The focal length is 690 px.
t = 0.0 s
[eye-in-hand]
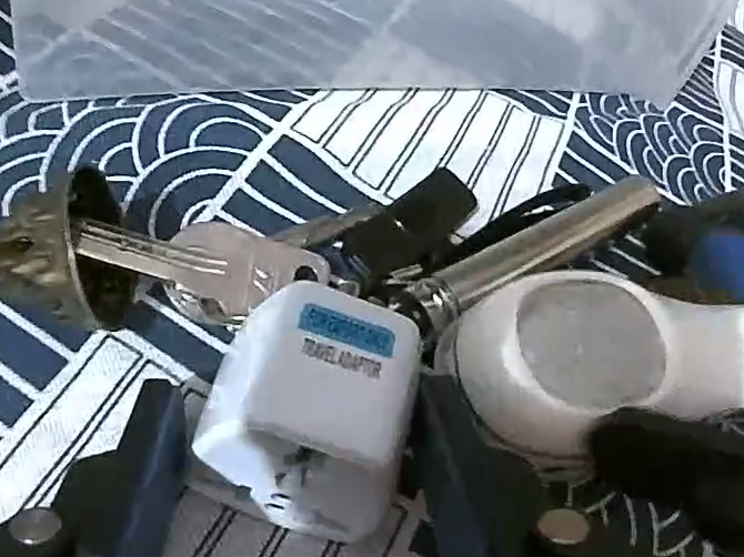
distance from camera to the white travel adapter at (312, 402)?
100 mm.
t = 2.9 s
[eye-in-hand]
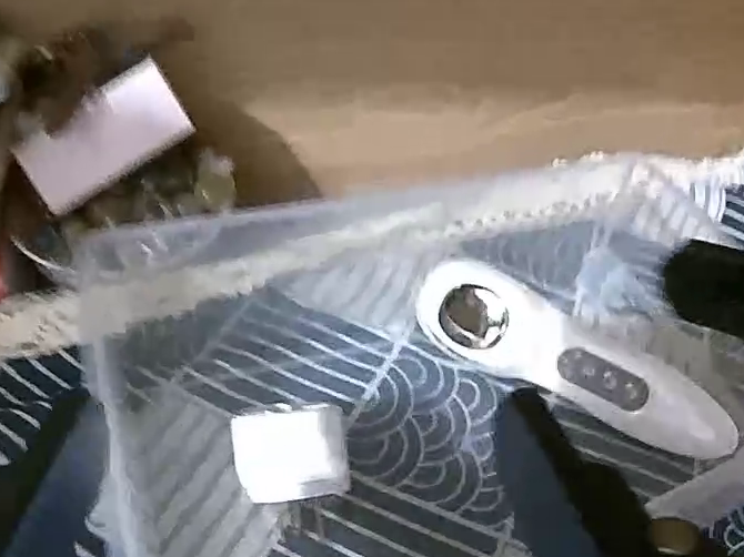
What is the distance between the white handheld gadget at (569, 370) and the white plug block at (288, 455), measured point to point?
127 mm.
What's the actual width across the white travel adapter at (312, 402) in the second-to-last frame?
32 mm.
